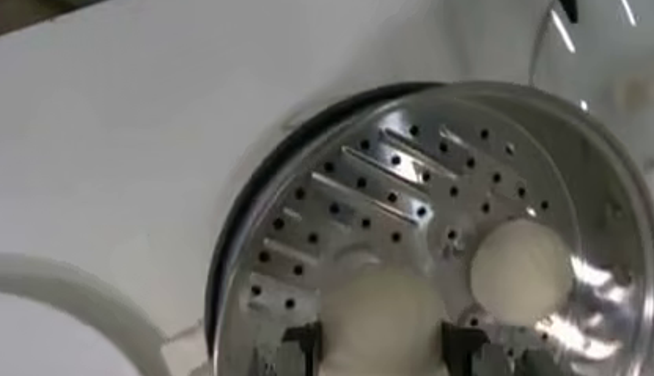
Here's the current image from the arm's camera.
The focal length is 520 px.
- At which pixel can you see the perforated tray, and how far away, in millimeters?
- <368, 221>, 344 mm
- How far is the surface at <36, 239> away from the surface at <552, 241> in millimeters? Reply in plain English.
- ~400 mm
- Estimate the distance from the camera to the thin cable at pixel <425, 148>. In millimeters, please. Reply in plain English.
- No thin cable in view, so I can't say.
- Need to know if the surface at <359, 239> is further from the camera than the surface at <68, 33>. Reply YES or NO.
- NO.
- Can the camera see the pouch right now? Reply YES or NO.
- NO.
